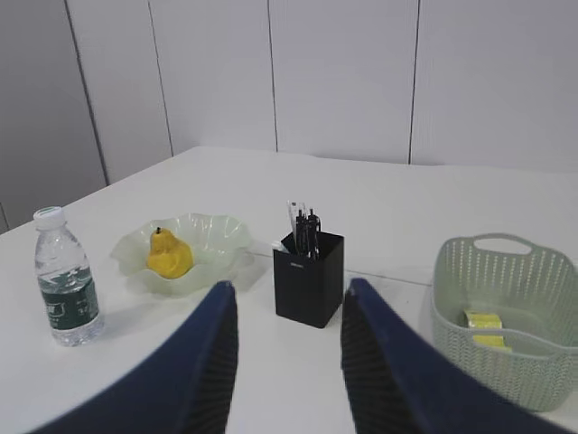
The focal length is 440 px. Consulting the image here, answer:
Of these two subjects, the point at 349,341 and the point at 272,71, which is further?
the point at 272,71

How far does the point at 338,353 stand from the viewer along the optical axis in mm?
539

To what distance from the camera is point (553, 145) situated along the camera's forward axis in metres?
1.042

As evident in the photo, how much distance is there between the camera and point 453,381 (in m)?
0.073

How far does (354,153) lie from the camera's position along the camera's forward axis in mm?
1279

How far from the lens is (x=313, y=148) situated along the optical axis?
1.334 metres

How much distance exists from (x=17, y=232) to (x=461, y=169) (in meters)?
1.035

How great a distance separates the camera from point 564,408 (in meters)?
0.449

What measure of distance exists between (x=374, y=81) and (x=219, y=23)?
502 millimetres

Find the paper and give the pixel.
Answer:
[485,324]

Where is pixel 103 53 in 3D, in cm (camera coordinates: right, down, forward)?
(-66.0, -51.4, 157.6)

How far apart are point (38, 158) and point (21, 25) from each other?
1.401 feet

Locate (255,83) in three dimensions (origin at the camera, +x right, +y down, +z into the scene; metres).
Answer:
(-0.107, -0.350, 1.339)

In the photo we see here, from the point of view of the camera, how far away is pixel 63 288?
54.5 centimetres

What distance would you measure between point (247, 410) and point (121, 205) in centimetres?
69.6

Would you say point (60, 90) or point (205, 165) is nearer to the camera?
point (205, 165)

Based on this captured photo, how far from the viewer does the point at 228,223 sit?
0.790 metres

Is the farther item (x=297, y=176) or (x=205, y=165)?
(x=205, y=165)
